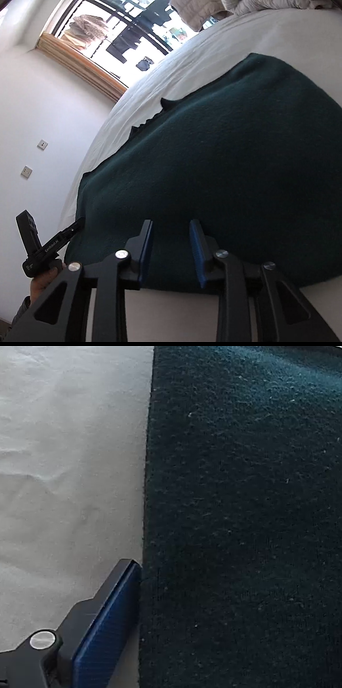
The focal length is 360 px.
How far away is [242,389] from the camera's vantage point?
0.455ft

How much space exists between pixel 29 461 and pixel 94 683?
9.6 cm

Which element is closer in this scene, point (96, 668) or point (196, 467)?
point (96, 668)

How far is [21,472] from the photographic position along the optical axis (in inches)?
5.42

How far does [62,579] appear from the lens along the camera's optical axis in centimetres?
11.6

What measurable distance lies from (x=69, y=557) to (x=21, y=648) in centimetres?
4.7

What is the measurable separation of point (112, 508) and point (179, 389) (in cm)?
5.4

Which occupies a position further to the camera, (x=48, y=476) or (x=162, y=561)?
(x=48, y=476)

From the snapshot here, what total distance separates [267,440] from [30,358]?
5.60 inches

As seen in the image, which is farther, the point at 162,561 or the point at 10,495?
the point at 10,495

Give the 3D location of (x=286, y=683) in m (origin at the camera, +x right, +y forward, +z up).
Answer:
(0.029, 0.089, -0.047)

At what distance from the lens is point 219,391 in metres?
0.138

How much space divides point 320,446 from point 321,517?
3.0 cm

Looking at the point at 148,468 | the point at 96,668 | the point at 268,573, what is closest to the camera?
the point at 96,668

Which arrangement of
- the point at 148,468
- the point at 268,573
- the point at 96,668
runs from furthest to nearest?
the point at 148,468
the point at 268,573
the point at 96,668

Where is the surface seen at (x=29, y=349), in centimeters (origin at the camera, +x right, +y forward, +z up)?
(-8.8, 18.5, 9.2)

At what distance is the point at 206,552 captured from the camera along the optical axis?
10.8 centimetres

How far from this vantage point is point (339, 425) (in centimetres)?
13.1

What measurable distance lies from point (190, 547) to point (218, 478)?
0.086 feet

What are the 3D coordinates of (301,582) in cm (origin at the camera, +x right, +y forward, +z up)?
(3.9, 10.4, -2.1)

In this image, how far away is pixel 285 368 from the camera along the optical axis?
152 millimetres

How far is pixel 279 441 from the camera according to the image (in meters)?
0.125

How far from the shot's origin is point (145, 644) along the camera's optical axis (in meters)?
0.097
